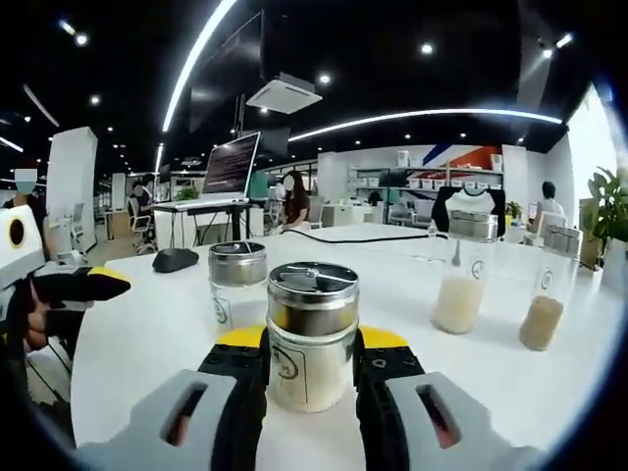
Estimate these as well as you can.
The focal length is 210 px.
The straight-line distance between the seasoning bottle located at 311,339 and the spot at pixel 311,117 is 5.0 meters.
The distance between the lens and the spot at pixel 367,118 is 3.5 meters.
Of the spot at pixel 404,100 and the seasoning bottle located at 311,339, nearest the camera position is the seasoning bottle located at 311,339.
Between the spot at pixel 404,100 and the spot at pixel 296,116, the distance is 2.4 meters.
The spot at pixel 262,310 lies at a distance from the spot at pixel 431,111 of about 4.0 meters.
Of the spot at pixel 431,111 and the spot at pixel 296,116, the more remote from the camera is the spot at pixel 296,116.
The segment joining the spot at pixel 287,326 and the spot at pixel 367,118 has a length of 4.3 meters.
The range from the camera to the spot at pixel 311,117 is 4.2 meters.
